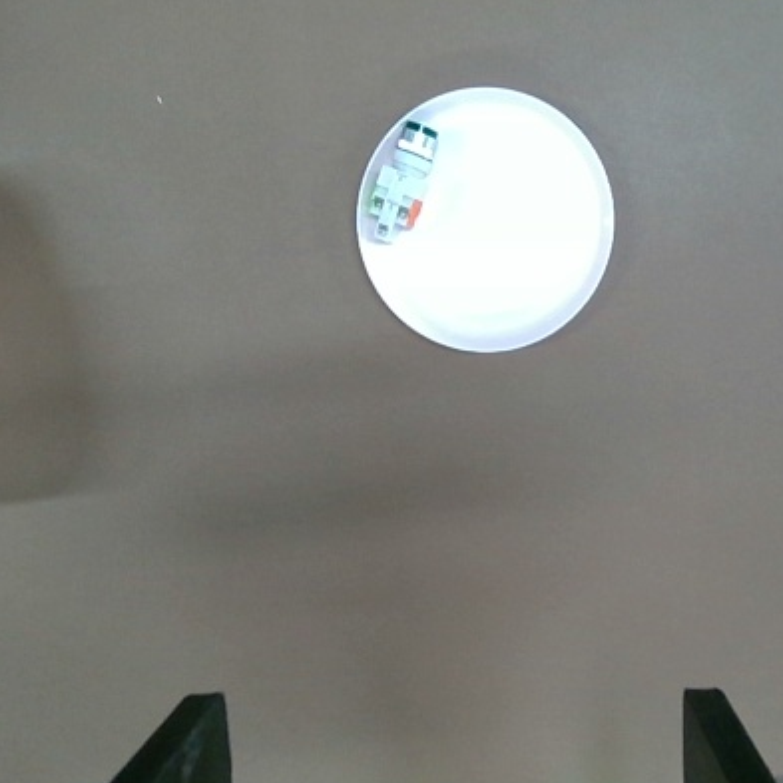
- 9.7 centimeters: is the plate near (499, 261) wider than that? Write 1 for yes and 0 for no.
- 1
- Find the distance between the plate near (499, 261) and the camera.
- Roughly 57.0 centimeters
